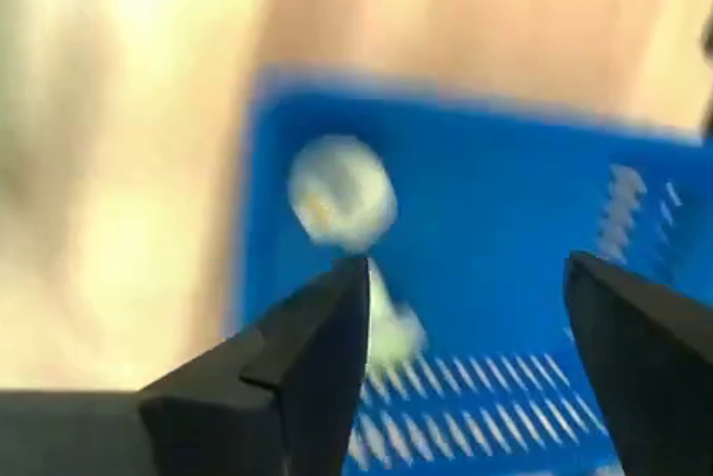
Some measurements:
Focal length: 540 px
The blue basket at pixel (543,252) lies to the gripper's right.
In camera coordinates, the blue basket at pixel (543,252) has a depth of 0.213 meters.
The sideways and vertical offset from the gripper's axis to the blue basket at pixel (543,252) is 0.041 meters to the right and 0.041 meters down.
